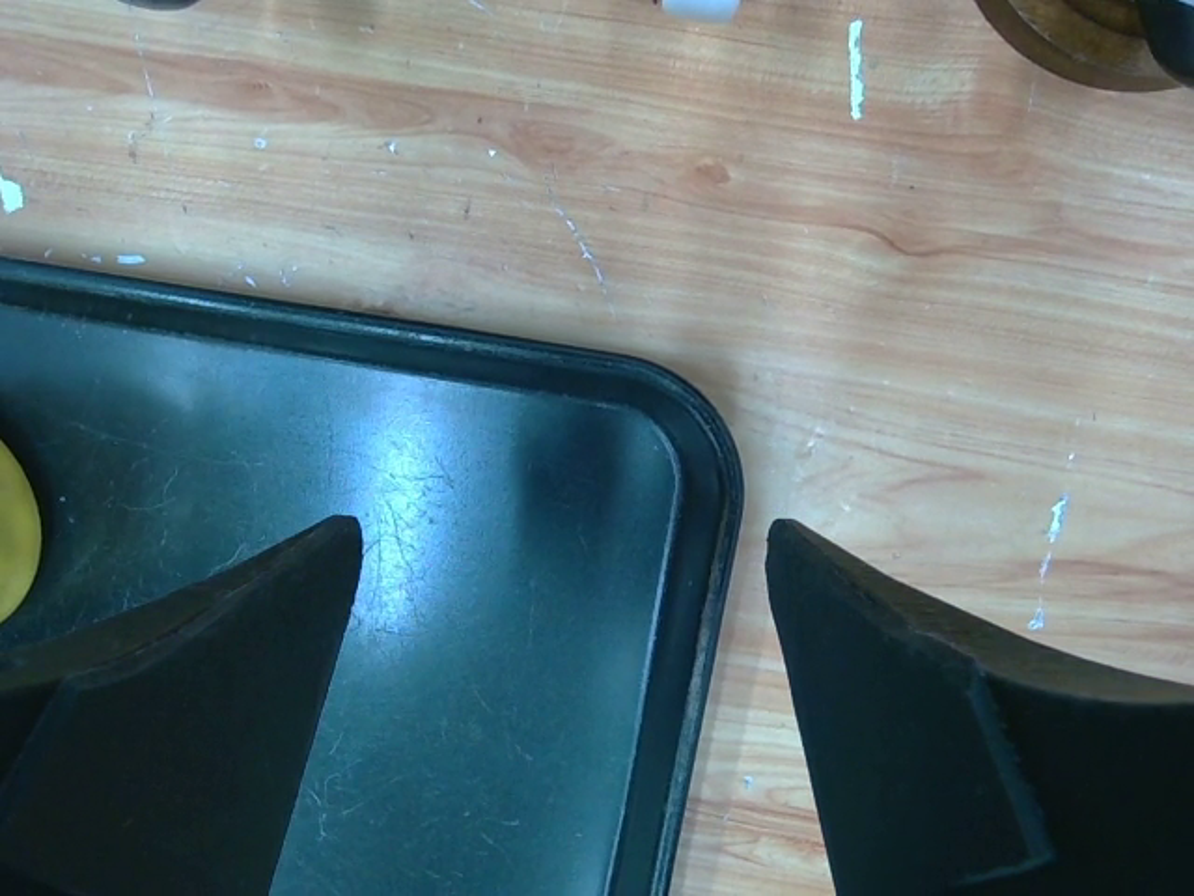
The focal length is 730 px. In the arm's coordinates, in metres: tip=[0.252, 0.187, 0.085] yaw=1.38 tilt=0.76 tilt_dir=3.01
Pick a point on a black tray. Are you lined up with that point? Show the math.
Black tray: at (545, 493)
Going straight down, the gripper lands at: (583, 483)
Gap right in the image ≈ -0.012 m
Gap up in the image ≈ -0.003 m
Image right, in the arm's axes = (cos(yaw), sin(yaw)) = (cos(1.38), sin(1.38)) = (0.190, 0.982)
Image up, in the arm's axes = (-sin(yaw), cos(yaw)) = (-0.982, 0.190)
Move = gap right × image right + gap up × image up = -0.012 × (0.190, 0.982) + (-0.003) × (-0.982, 0.190) = (0.001, -0.012) m
Target = tip + move = (0.252, 0.187) + (0.001, -0.012) = (0.253, 0.175) m
Distance to move = √(0.001² + (-0.012)²) = 0.012 m
Lined up (within 0.02 m)? 0.012 < 0.02, so yes
